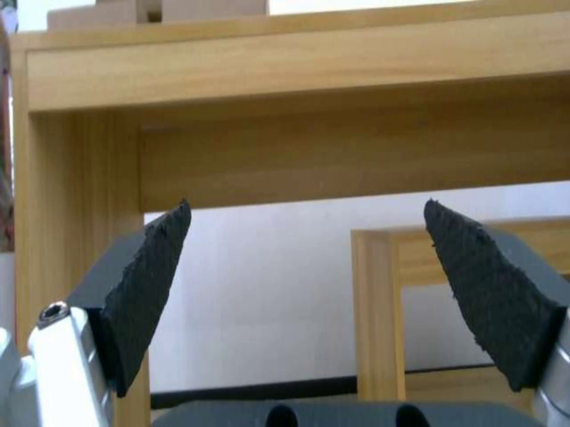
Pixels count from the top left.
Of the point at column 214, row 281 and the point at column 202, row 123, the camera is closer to the point at column 202, row 123.
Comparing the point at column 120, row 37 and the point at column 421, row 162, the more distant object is the point at column 421, row 162.
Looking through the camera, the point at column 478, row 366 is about 1.132 meters away.
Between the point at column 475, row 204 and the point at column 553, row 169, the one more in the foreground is the point at column 553, row 169.
